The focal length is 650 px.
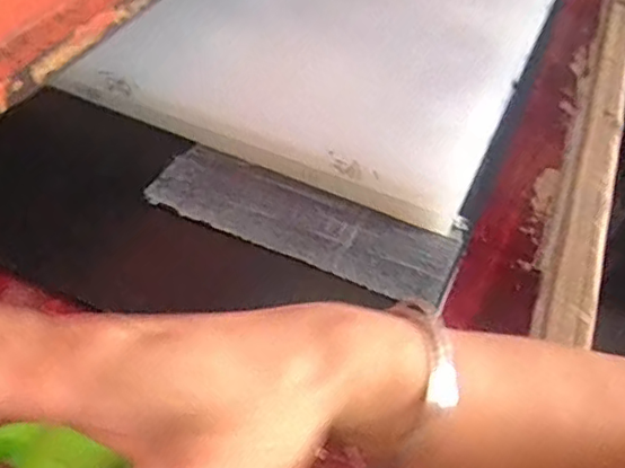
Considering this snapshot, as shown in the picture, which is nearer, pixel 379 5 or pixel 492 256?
pixel 492 256

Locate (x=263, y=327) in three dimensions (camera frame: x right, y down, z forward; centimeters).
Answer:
(-1.5, 2.8, 19.6)

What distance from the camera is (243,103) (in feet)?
1.828

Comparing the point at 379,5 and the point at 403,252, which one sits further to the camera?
the point at 379,5

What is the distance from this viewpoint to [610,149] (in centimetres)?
60.0

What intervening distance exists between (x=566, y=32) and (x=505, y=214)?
0.388m

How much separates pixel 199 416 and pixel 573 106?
631 millimetres

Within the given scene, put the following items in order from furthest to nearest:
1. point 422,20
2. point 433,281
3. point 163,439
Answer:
point 422,20, point 433,281, point 163,439

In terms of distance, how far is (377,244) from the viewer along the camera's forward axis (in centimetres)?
49.7

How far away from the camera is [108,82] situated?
56.7 cm

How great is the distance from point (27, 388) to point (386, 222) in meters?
0.381

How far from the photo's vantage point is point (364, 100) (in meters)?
0.552

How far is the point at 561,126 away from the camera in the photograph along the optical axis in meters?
0.657

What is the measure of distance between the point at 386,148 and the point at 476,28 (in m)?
0.214

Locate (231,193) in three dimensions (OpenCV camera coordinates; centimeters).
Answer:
(-6.5, -3.3, 52.2)

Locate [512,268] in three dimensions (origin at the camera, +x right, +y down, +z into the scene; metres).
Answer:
(0.156, 0.027, 0.510)

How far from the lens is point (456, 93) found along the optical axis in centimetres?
59.8

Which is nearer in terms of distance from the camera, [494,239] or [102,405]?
[102,405]

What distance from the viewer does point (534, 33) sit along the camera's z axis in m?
0.734

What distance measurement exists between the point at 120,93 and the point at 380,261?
27.5 cm

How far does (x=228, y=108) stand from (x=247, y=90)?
2.3 cm

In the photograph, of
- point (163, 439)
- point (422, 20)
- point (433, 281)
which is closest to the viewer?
point (163, 439)

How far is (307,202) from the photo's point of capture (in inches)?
20.66
